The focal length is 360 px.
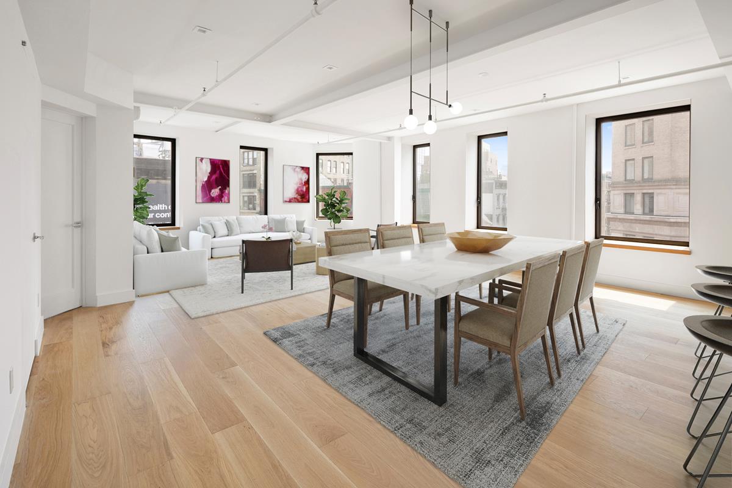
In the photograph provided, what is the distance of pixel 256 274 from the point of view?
5.65 m

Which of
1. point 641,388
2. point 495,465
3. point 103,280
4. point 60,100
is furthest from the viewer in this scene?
point 103,280

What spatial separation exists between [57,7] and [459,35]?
3048mm

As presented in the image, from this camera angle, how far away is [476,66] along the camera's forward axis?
12.8 feet

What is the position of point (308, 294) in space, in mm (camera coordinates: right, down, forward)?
(-731, 638, 4598)

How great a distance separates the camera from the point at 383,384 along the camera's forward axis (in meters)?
2.37

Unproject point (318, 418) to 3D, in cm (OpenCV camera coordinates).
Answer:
(-27, 97, 201)

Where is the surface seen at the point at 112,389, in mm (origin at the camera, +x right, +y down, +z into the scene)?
(-1609, 924, 2303)

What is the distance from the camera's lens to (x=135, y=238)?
4.80 meters

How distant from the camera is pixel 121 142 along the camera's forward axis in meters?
4.11

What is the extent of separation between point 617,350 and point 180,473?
3135mm

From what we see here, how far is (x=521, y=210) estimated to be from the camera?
618 centimetres

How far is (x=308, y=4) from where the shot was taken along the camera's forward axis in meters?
2.90

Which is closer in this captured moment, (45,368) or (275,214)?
(45,368)

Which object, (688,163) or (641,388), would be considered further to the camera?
(688,163)

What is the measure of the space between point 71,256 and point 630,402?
5.13m

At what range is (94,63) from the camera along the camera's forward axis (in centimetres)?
362

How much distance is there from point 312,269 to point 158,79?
3.39 metres

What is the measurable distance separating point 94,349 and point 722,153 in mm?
6731

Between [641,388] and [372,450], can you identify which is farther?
[641,388]

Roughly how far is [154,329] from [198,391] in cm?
140

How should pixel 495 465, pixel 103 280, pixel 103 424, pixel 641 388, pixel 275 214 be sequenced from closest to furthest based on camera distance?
pixel 495 465 → pixel 103 424 → pixel 641 388 → pixel 103 280 → pixel 275 214

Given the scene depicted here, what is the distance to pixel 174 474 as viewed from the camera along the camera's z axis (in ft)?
5.26
